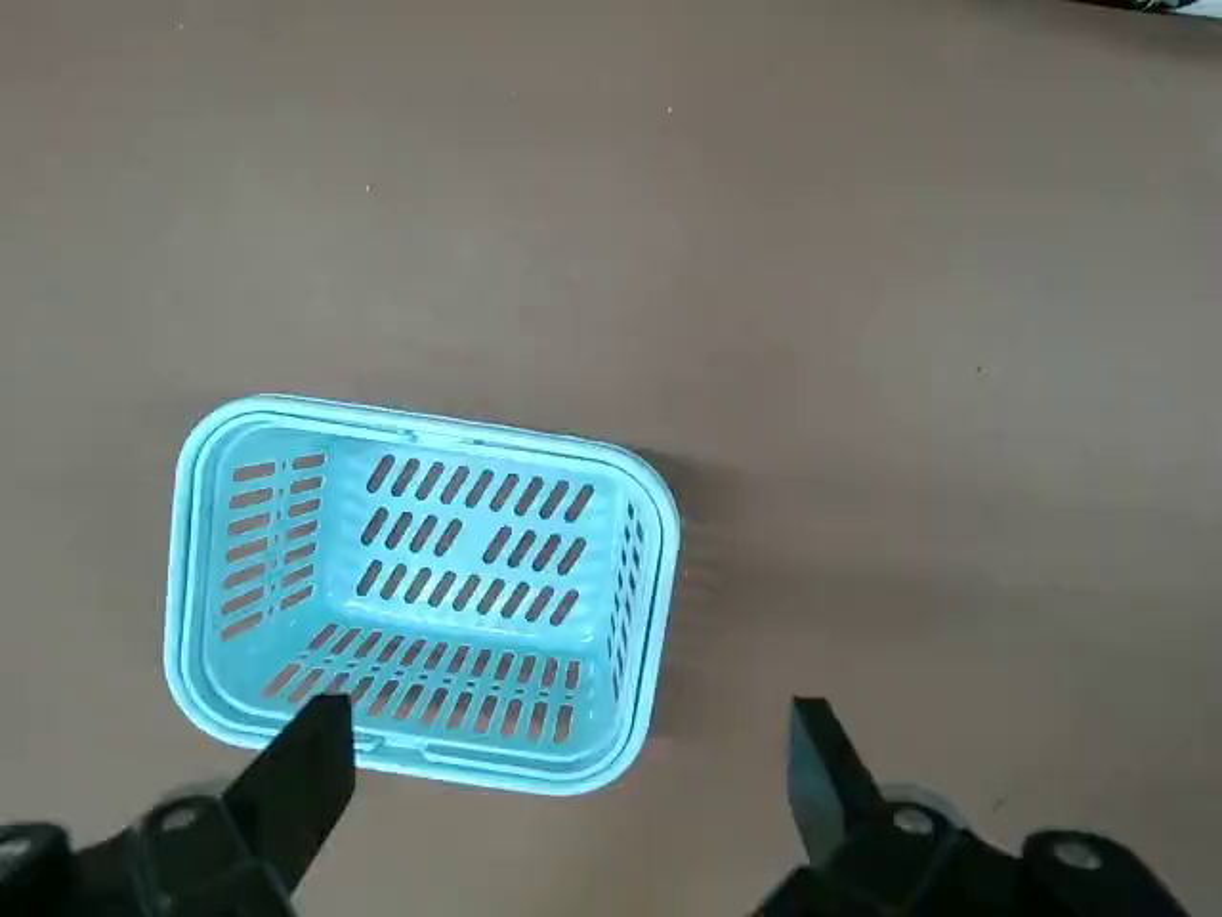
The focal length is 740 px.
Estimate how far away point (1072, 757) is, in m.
0.660
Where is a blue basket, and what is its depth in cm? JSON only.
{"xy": [468, 577], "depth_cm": 65.2}
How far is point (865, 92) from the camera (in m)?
0.597
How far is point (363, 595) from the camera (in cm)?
65.8
